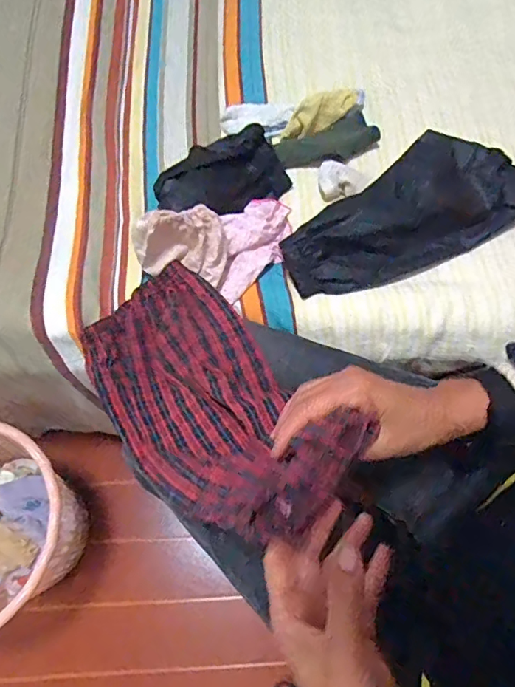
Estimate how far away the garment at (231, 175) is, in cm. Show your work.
Opposite edges: (158, 208), (280, 161)
True span ≈ 16.4 cm
Span in the image = √((280 − 158)² + (208 − 161)²) = 131 px
Focal length ≈ 490 px
Distance = focal length × true span / span in the image = 490 × 16.4 / 131 = 61.3 cm
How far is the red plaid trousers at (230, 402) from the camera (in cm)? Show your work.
Opposite edges: (99, 320), (326, 507)
True span ≈ 26.3 cm
Span in the image = √((326 − 99)² + (507 − 320)²) = 294 px
Distance = focal length × true span / span in the image = 490 × 26.3 / 294 = 43.8 cm
